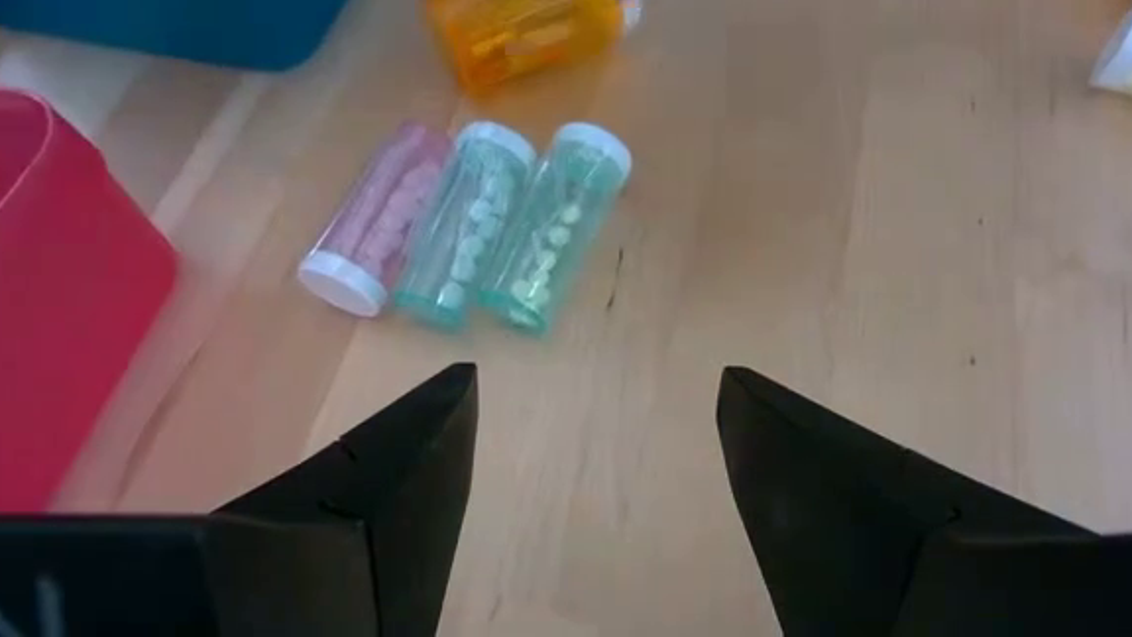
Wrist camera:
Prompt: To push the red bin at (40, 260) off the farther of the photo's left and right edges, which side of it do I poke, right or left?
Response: left

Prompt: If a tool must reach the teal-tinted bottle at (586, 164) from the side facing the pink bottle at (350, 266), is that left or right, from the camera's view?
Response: left

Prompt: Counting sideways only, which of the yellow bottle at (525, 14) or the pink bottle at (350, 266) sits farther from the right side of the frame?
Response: the pink bottle

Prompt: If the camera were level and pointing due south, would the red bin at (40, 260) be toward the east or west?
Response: east

